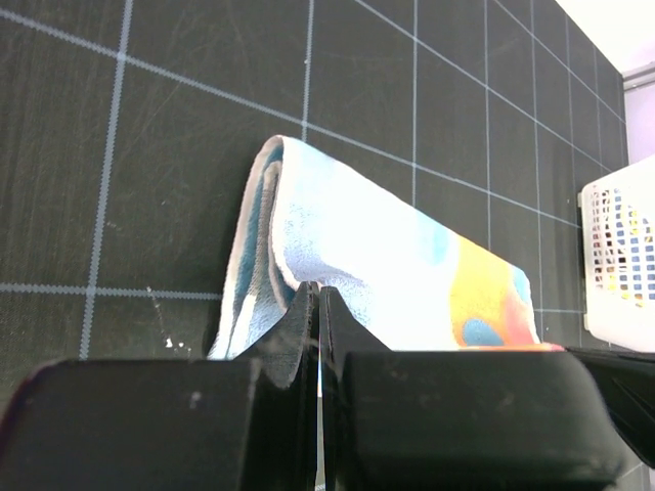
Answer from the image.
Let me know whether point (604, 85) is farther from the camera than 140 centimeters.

nope

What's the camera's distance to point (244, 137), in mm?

The depth of point (244, 137) is 220 millimeters.

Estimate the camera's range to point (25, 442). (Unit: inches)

In camera coordinates, point (25, 442) has a depth of 1.2 inches.

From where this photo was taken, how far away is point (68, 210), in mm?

Point (68, 210) is at a depth of 165 millimeters.

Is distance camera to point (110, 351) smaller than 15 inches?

yep

